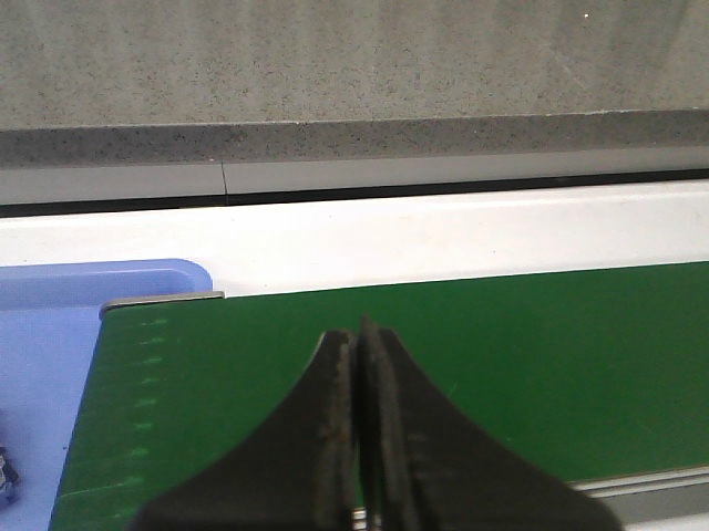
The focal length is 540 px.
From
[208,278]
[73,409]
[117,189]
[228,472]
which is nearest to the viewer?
[228,472]

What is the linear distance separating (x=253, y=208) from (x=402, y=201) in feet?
0.499

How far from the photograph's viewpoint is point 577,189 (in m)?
0.573

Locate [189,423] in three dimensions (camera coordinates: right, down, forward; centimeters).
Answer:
(-9.2, 10.2, 30.4)

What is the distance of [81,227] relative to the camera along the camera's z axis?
0.516 m

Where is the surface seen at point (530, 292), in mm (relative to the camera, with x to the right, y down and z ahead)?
(122, 36, 382)

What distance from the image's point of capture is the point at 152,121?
1.576 feet

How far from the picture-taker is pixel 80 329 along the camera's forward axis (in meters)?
0.425

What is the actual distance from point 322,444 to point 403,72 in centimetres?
53.8

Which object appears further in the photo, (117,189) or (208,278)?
(117,189)

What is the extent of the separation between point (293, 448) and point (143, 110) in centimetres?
48.3

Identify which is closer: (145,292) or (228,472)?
(228,472)

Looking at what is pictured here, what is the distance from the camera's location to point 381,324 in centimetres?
35.7

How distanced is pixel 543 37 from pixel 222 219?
0.427 m

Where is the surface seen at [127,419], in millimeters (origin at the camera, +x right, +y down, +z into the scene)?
(-127, 100, 305)

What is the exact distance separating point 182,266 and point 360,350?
35.1 cm

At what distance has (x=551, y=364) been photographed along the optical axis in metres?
0.339

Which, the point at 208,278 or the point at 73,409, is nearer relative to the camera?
the point at 73,409

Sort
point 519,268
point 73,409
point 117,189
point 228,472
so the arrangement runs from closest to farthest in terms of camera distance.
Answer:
point 228,472, point 73,409, point 519,268, point 117,189

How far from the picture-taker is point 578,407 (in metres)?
0.318

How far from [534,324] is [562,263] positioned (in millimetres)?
151

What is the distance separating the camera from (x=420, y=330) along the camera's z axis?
35.4 cm

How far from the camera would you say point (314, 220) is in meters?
0.534
